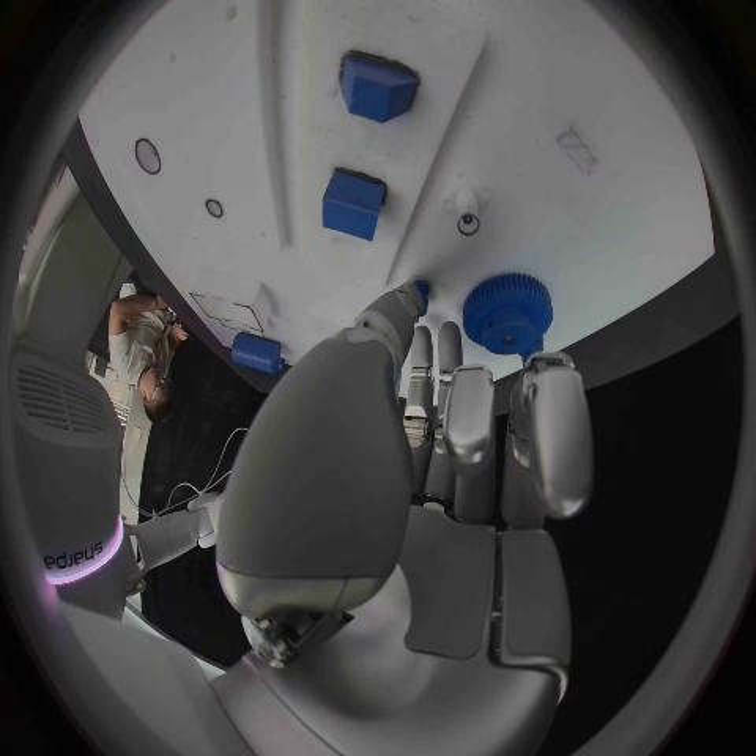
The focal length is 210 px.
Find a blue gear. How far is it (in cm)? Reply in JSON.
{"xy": [504, 312], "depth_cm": 10.1}
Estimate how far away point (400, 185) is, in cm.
6.8
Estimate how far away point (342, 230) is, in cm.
7.2
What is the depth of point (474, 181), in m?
0.065
